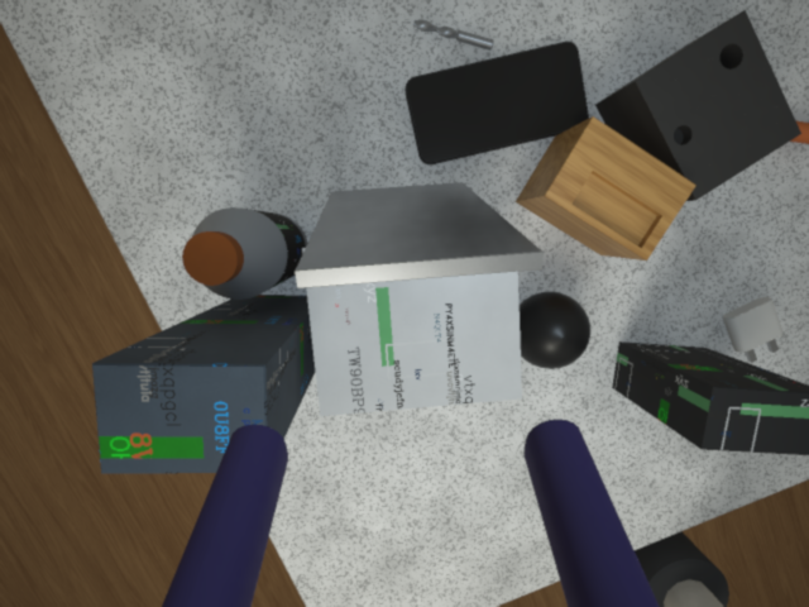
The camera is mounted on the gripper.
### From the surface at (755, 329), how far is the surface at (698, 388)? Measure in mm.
about 158 millimeters

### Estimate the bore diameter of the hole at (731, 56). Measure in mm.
about 18 millimeters

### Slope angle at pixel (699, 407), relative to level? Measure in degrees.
about 90°

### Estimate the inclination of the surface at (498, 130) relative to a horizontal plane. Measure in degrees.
about 0°

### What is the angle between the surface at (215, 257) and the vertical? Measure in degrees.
about 90°

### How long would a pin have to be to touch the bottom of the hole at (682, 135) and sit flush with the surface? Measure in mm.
about 11 millimeters

